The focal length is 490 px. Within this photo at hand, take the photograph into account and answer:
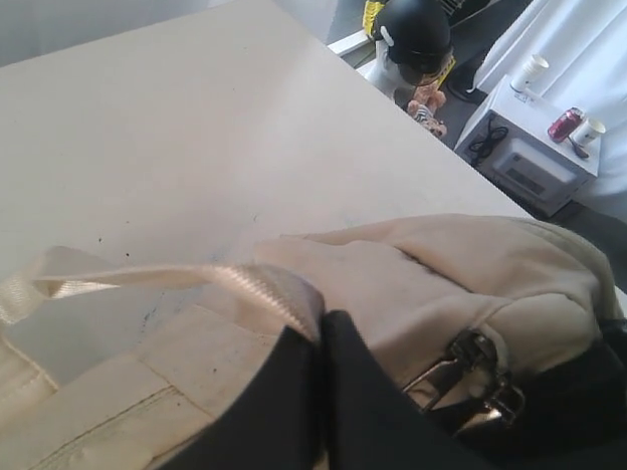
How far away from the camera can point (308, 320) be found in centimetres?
10.7

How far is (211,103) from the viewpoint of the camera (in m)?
0.616

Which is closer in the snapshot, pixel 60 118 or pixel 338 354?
pixel 338 354

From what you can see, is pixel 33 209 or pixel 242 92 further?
pixel 242 92

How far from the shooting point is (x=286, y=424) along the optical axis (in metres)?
0.073

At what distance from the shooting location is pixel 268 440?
0.068 meters

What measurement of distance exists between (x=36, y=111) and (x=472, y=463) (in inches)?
22.23

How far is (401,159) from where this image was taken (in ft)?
2.246

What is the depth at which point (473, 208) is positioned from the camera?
26.44 inches

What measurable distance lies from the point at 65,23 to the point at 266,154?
0.298 meters

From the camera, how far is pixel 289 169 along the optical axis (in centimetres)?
59.2

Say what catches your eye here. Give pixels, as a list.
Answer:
- black helmet [413,35]
- white box [530,146]
- webbing strap [243,282]

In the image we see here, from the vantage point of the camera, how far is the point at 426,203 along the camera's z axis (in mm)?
643

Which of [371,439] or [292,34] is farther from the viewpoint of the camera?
[292,34]

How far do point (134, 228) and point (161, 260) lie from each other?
4.3 centimetres

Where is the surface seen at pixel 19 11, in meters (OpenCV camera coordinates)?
(-0.330, -0.251, 0.550)

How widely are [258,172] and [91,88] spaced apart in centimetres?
21.0

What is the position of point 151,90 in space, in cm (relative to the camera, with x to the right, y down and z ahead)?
(-19.5, -17.4, 59.1)
